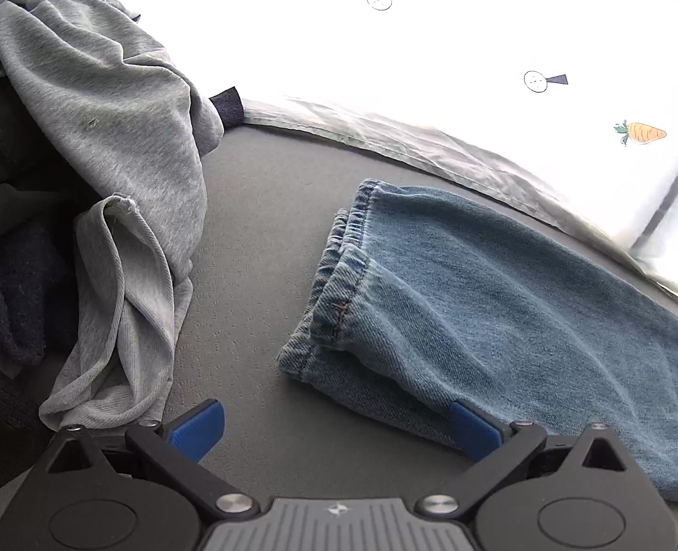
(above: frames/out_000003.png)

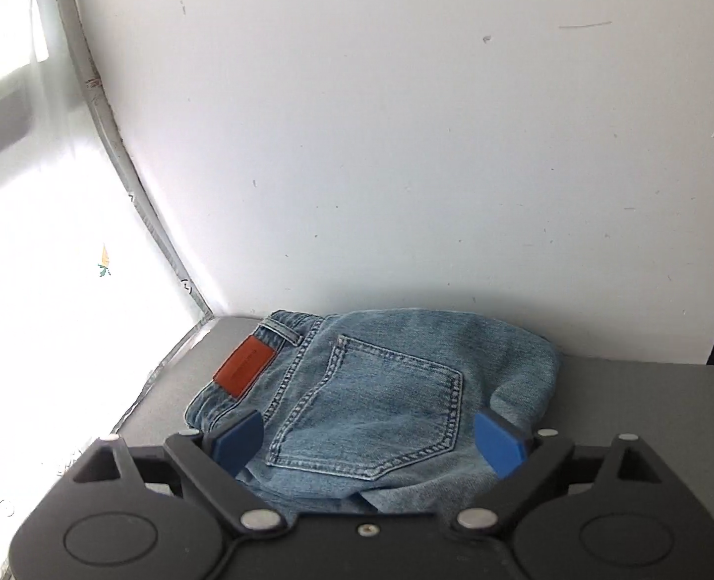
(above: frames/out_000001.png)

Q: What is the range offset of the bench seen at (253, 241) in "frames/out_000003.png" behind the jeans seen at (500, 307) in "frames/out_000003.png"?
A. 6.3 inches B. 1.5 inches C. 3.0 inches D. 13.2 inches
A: B. 1.5 inches
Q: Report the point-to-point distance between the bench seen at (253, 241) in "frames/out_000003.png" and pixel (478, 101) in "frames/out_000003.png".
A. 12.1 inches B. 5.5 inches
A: A. 12.1 inches
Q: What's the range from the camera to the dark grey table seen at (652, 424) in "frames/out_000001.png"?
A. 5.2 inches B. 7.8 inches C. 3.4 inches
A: B. 7.8 inches
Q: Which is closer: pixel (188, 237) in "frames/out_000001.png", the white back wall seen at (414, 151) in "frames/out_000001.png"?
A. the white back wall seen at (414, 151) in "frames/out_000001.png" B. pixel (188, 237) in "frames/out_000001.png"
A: A. the white back wall seen at (414, 151) in "frames/out_000001.png"
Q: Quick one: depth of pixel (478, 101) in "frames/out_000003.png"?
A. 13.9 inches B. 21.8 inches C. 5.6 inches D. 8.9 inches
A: A. 13.9 inches
